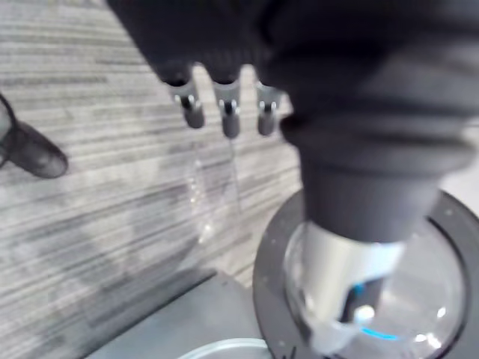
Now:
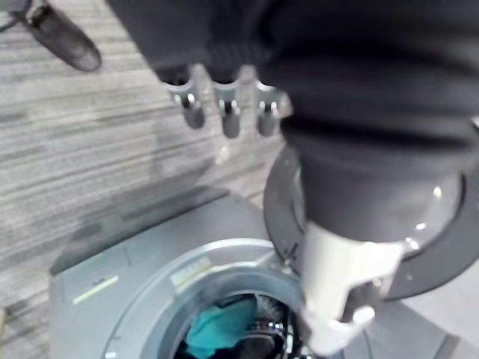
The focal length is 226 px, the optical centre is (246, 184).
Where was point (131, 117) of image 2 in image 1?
[104, 211]
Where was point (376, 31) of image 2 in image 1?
on the gripper
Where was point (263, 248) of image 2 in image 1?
[256, 351]
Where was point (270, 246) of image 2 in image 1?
[264, 346]
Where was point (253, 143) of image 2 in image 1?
[238, 215]
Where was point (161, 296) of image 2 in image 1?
out of view
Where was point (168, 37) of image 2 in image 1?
on the gripper
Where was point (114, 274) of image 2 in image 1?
out of view
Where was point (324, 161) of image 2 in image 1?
on the gripper
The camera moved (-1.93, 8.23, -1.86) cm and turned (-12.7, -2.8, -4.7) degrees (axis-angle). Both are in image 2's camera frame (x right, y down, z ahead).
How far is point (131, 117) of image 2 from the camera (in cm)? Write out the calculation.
Same point in image 1: (104, 211)
Lens distortion: small
Without the rotation = (104, 211) rotated by (12.7, 2.8, 4.7) degrees = (119, 150)
Disparity in y = 150 - 117 = 33 px
Pixels from centre = 150 - 184 = -34 px
Depth = (focal length × move down - pixels from centre × move ahead) / disparity = (226 × 8.23 - (-34) × (-1.86)) / 33 = (1859.98 - 63.24) / 33 = 1796.74 / 33 = 54.4 cm
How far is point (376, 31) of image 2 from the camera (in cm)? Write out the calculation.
Same point in image 1: it moves with the camera, so can't triangulate
Estimated depth ≈ 4.0 cm
